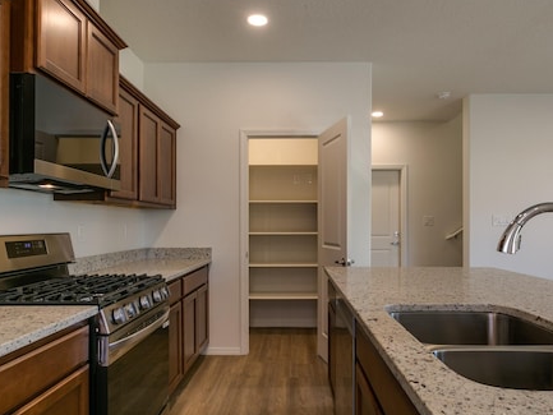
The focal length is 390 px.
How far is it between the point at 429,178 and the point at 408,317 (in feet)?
14.5

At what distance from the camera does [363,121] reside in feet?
11.7

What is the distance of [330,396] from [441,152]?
12.9 feet

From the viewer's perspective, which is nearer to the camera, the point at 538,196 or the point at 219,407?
the point at 219,407

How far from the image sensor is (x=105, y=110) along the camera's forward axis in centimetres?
211

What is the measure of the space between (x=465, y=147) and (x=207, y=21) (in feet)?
10.2

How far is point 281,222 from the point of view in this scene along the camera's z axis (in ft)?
15.2

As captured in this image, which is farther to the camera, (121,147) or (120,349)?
(121,147)

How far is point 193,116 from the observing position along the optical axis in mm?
3643

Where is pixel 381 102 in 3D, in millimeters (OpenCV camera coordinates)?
(1268, -1252, 4667)

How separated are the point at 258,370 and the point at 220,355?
1.71ft

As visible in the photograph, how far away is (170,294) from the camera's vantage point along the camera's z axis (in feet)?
7.99

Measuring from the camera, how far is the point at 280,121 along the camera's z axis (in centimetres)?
360

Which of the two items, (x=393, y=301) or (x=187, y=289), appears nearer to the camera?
(x=393, y=301)

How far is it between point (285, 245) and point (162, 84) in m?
2.18

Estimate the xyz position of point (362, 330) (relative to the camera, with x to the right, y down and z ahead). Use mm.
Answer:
(290, 415, 1270)

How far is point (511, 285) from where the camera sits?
1737mm

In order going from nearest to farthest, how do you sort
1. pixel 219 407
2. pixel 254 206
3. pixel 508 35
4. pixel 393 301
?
pixel 393 301, pixel 219 407, pixel 508 35, pixel 254 206

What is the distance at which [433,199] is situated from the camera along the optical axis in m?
5.35

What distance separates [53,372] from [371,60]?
335 centimetres

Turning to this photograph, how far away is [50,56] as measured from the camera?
5.32 ft

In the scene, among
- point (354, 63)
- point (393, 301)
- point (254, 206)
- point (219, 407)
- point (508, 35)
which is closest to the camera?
point (393, 301)

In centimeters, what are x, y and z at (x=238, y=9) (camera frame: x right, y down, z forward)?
(-26, -137, 278)
